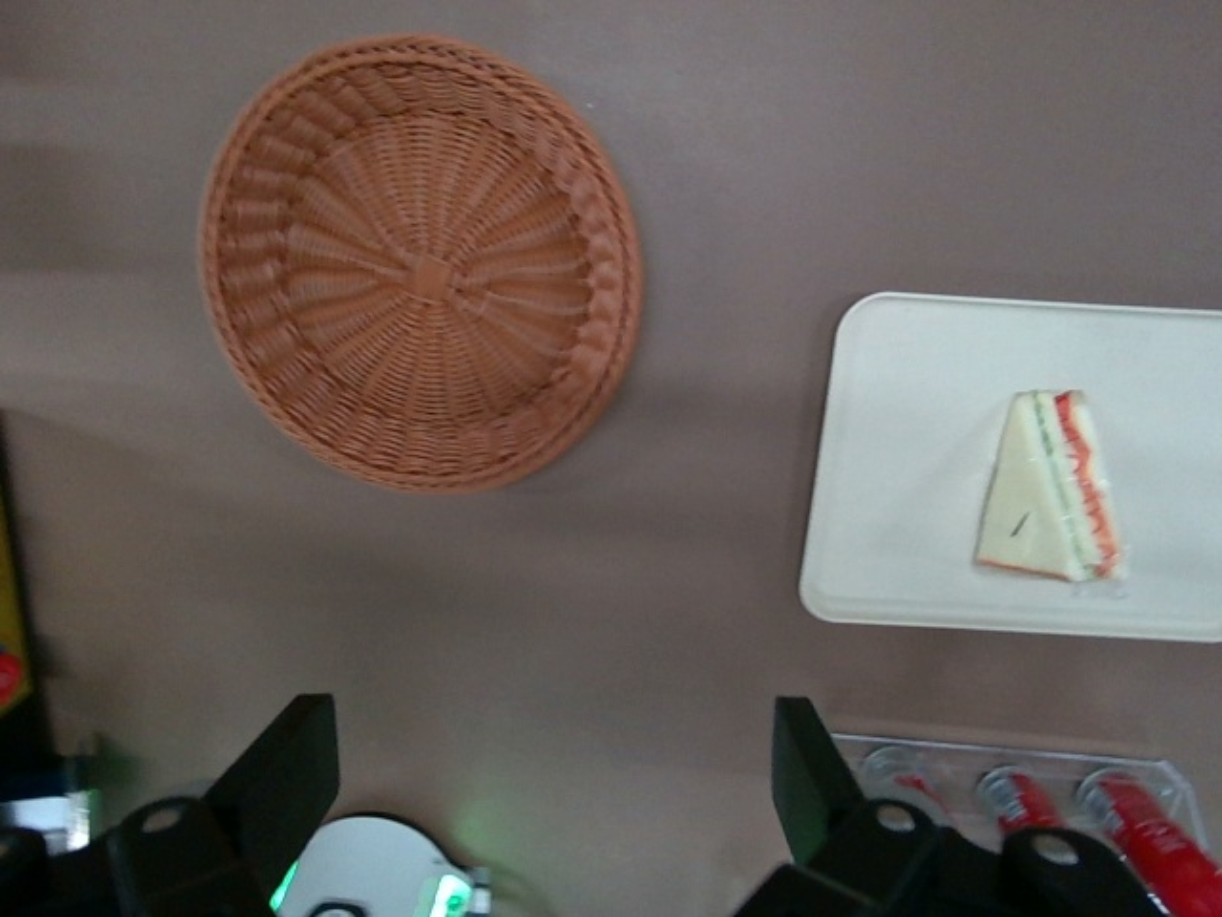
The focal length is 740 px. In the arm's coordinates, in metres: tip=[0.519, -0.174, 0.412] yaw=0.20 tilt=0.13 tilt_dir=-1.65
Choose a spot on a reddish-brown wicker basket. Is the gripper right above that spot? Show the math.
Reddish-brown wicker basket: at (422, 256)
Spot straight below the gripper: (614, 394)
Gap right in the image ≈ -0.136 m
Gap up in the image ≈ 0.091 m
Image right, in the arm's axes = (cos(yaw), sin(yaw)) = (cos(0.20), sin(0.20)) = (0.980, 0.199)
Image up, in the arm's axes = (-sin(yaw), cos(yaw)) = (-0.199, 0.980)
Move = gap right · image right + gap up · image up = -0.136 · (0.980, 0.199) + 0.091 · (-0.199, 0.980) = (-0.151, 0.062) m
Goal = tip + move = (0.519, -0.174) + (-0.151, 0.062) = (0.368, -0.112) m
Length of the move = √((-0.151)² + 0.062²) = 0.163 m
Lined up (within 0.02 m)? 0.163 ≥ 0.02, so no
